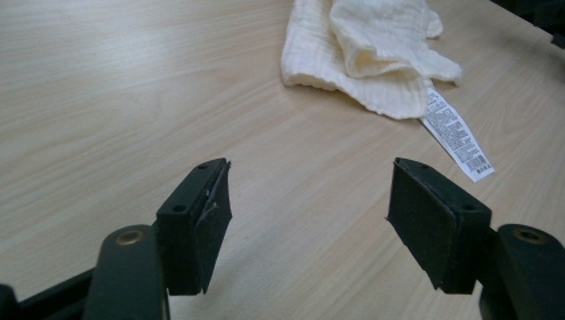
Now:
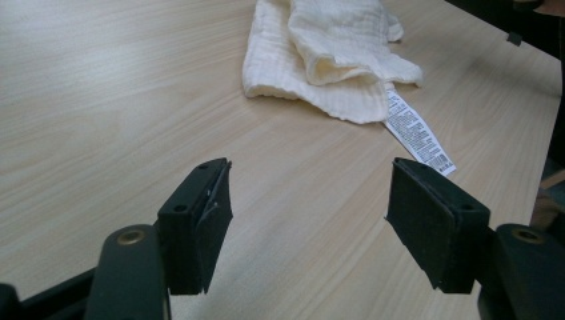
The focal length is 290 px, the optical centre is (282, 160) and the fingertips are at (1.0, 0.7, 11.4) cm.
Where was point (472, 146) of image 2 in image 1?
[512, 149]
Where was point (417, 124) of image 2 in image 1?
[456, 123]
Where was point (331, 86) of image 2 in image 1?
[369, 79]
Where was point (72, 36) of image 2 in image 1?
[118, 17]
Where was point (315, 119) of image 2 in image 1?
[352, 111]
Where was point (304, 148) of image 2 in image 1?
[341, 139]
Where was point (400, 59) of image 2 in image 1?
[439, 56]
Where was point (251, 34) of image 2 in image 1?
[290, 22]
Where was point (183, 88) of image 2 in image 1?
[223, 73]
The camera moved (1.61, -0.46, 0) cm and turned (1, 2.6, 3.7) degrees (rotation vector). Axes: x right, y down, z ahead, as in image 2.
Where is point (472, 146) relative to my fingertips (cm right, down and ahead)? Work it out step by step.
In image 1: (512, 149)
Lens distortion: small
Corrected for the turn = (512, 149) rotated by (-1, -2.6, -3.7) degrees = (490, 140)
Parallax in x = 490 − 472 = 18 px
Pixels from centre = 490 − 282 = 208 px
Depth = (focal length × move right − pixels from centre × move ahead) ÷ parallax = (290 × 1.61 − 208 × 0) ÷ 18 = (466.9 − 0) ÷ 18 = 466.9 ÷ 18 = 25.9 cm
Right of the camera = (x − centre x) × depth ÷ focal length = (472 − 282) × 25.9 ÷ 290 = 17.0 cm
Down from the camera = (y − centre y) × depth ÷ focal length = (146 − 160) × 25.9 ÷ 290 = -1.3 cm
From the fingertips = (right, down, depth) − fingertips = (17.0, -1.3, 25.9) − (1.0, 0.7, 11.4) = (16.0, -2.0, 14.5) cm
If I closed now, would that point be between the fingertips? no
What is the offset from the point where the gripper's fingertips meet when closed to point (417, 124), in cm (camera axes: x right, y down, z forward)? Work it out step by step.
In image 1: (456, 123)
Lens distortion: small
Corrected for the turn = (456, 123) rotated by (-1, -2.6, -3.7) degrees = (436, 119)
Parallax in x = 436 − 417 = 19 px
Pixels from centre = 436 − 282 = 154 px
Depth = (focal length × move right − pixels from centre × move ahead) ÷ parallax = (290 × 1.61 − 154 × 0) ÷ 19 = (466.9 − 0) ÷ 19 = 466.9 ÷ 19 = 24.6 cm
Right of the camera = (x − centre x) × depth ÷ focal length = (417 − 282) × 24.6 ÷ 290 = 11.5 cm
Down from the camera = (y − centre y) × depth ÷ focal length = (124 − 160) × 24.6 ÷ 290 = -3.1 cm
From the fingertips = (right, down, depth) − fingertips = (11.5, -3.1, 24.6) − (1.0, 0.7, 11.4) = (10.5, -3.8, 13.2) cm
If I closed now, would that point be between the fingertips? no
